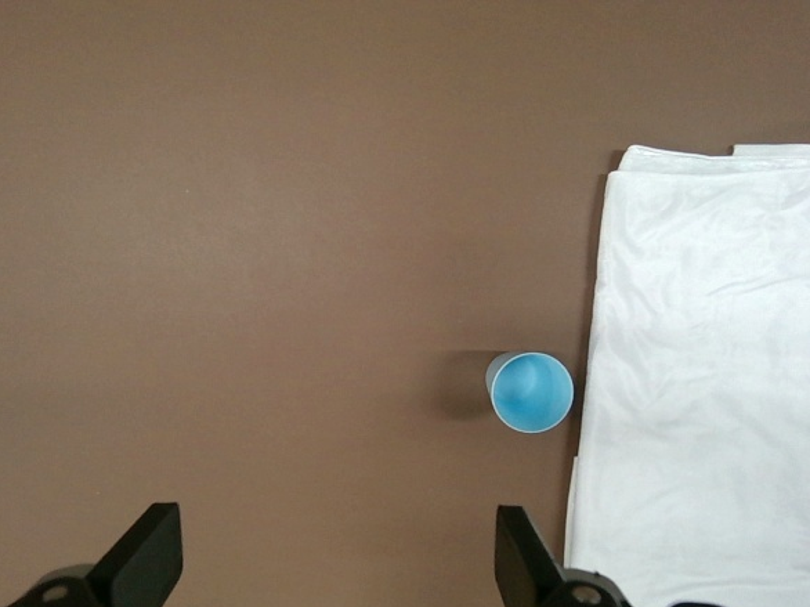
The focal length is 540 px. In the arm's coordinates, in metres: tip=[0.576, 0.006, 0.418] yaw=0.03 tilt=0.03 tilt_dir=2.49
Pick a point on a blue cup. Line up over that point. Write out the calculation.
Blue cup: pixel (528, 383)
Where the gripper would land: (373, 369)
Error right in the picture ≈ 0.167 m
Error up in the picture ≈ -0.018 m
Picture right, in the arm's axes = (cos(yaw), sin(yaw)) = (cos(0.03), sin(0.03)) = (1.000, 0.030)
Picture up, in the arm's axes = (-sin(yaw), cos(yaw)) = (-0.030, 1.000)
Move = error right · picture right + error up · picture up = 0.167 · (1.000, 0.030) + (-0.018) · (-0.030, 1.000) = (0.168, -0.013) m
Target = tip + move = (0.576, 0.006) + (0.168, -0.013) = (0.744, -0.007) m
Length of the move = √(0.168² + (-0.013)²) = 0.169 m
Already lined up (within 0.02 m)? 0.169 ≥ 0.02, so no
